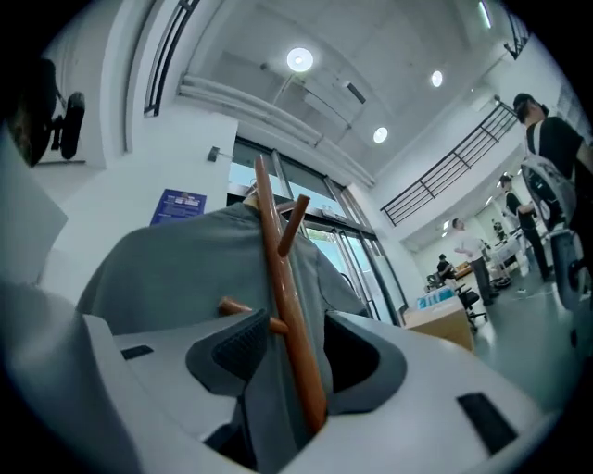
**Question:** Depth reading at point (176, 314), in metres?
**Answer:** Point (176, 314) appears at a camera distance of 0.108 metres.

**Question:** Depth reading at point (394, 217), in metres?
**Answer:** Point (394, 217) appears at a camera distance of 3.603 metres.

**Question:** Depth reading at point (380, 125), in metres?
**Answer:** Point (380, 125) appears at a camera distance of 2.919 metres.

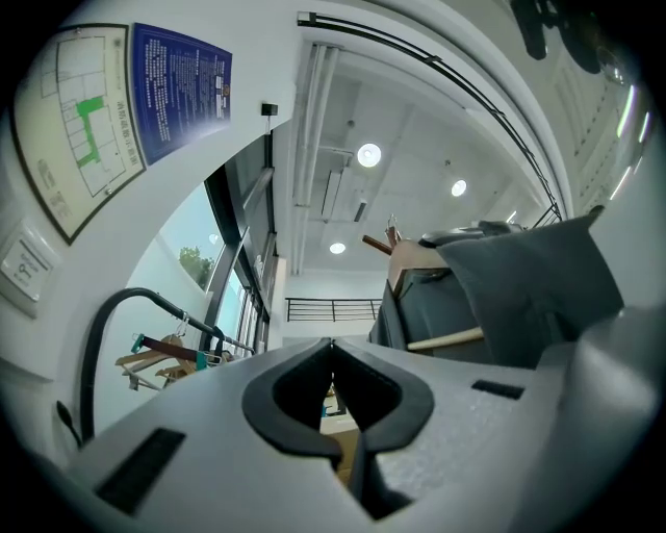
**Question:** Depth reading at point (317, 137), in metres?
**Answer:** Point (317, 137) appears at a camera distance of 2.344 metres.

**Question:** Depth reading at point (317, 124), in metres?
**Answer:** Point (317, 124) appears at a camera distance of 2.157 metres.

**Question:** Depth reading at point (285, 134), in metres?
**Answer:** Point (285, 134) appears at a camera distance of 2.074 metres.

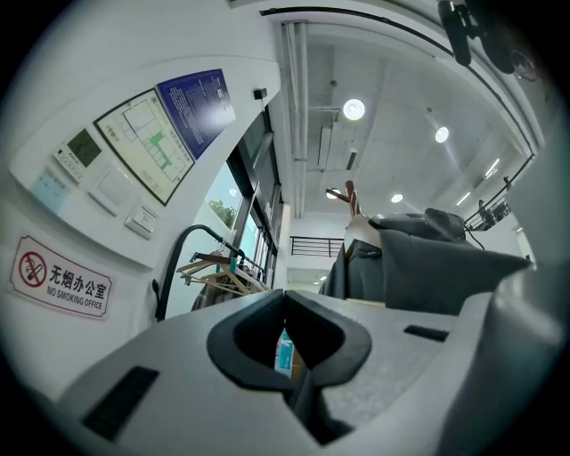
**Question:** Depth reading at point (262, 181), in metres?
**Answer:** Point (262, 181) appears at a camera distance of 2.754 metres.

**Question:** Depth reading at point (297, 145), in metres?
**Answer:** Point (297, 145) appears at a camera distance of 3.062 metres.

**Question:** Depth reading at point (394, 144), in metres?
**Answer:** Point (394, 144) appears at a camera distance of 2.848 metres.

